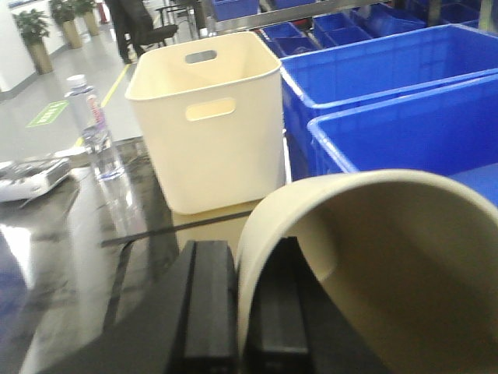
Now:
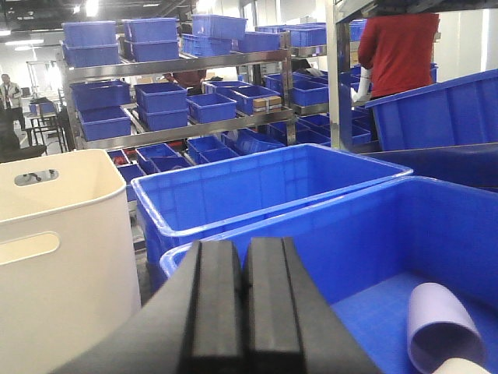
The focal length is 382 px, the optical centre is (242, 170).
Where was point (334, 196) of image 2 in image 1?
[470, 79]
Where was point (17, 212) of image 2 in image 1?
[187, 85]
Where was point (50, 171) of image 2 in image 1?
[210, 52]
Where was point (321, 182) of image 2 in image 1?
[460, 66]
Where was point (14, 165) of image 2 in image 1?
[182, 46]
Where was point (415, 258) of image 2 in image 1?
out of view
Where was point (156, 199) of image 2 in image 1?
[296, 77]
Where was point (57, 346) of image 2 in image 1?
[230, 179]
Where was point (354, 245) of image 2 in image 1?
[481, 125]
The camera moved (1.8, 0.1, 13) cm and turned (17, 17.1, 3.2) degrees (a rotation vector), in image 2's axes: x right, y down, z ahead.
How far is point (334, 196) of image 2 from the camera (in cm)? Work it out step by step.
In image 1: (470, 79)
Lens distortion: small
Without the rotation = (470, 79) rotated by (-17, -17.1, -3.2) degrees = (330, 191)
Parallax in y = 191 - 196 = -5 px, too small to triangulate
Depth ~ 56.3 cm
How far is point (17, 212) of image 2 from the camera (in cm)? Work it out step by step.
In image 1: (187, 85)
Lens distortion: small
Without the rotation = (187, 85) rotated by (-17, -17.1, -3.2) degrees = (61, 205)
Parallax in x = 61 - 17 = 44 px
Pixels from centre = 61 - 242 = -181 px
Depth = (focal length * move right - pixels from centre * move ahead) / parallax = (382 * 1.8 - (-181) * 13) / 44 = (687.6 - (-2353)) / 44 = 3040.6 / 44 = 69.1 cm
